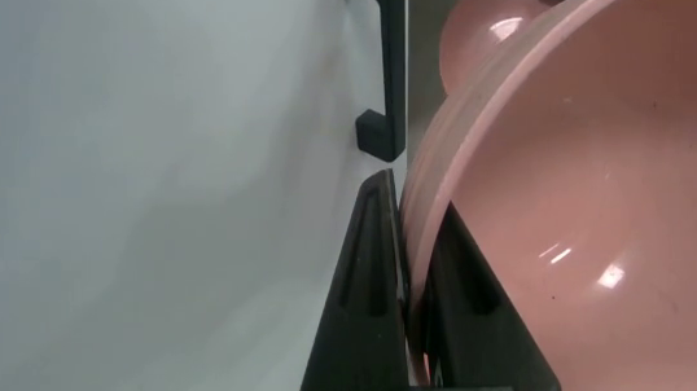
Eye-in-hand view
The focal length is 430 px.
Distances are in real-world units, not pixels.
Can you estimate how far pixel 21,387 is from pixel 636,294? 8 inches
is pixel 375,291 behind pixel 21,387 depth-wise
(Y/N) N
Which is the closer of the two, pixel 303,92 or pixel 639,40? pixel 639,40
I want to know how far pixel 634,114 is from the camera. 5 inches
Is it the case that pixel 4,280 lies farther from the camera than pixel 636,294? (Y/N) N
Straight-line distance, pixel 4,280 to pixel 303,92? 4 inches
